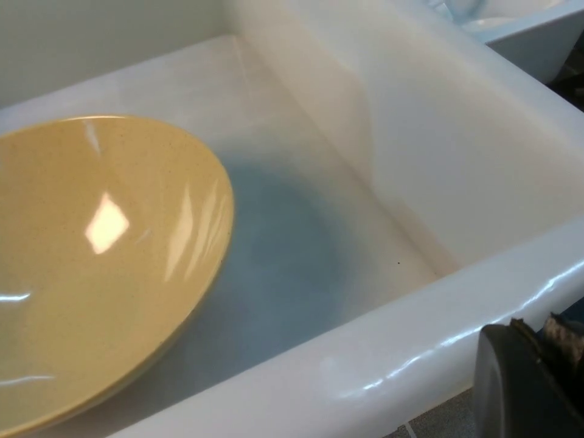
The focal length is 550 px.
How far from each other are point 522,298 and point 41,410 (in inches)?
10.07

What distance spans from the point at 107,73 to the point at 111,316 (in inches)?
12.21

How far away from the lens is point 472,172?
27.9cm

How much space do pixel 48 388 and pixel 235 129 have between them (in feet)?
0.837

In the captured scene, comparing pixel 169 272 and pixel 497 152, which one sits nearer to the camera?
pixel 497 152

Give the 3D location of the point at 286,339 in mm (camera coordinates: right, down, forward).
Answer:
(-3, 74, 337)

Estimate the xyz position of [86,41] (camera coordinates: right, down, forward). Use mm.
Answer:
(-197, -171, 547)

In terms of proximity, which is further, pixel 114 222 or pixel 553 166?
pixel 114 222

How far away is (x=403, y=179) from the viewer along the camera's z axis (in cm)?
35.5

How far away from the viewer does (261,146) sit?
0.464 metres

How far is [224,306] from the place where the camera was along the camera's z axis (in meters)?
0.360

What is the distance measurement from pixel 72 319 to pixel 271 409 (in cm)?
24.3

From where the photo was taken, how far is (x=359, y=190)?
16.28 inches

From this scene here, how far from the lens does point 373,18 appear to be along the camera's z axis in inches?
12.78

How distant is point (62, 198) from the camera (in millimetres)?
385

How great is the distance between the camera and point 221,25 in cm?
58.6

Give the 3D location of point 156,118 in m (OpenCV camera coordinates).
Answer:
(-0.124, -0.092, 0.513)

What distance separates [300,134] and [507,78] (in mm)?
235

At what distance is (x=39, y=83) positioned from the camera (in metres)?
0.555

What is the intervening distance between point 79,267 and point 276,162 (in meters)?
0.166

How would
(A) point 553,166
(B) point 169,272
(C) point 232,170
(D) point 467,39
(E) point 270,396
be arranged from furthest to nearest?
(C) point 232,170 > (B) point 169,272 > (D) point 467,39 > (A) point 553,166 > (E) point 270,396

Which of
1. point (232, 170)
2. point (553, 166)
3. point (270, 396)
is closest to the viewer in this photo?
point (270, 396)
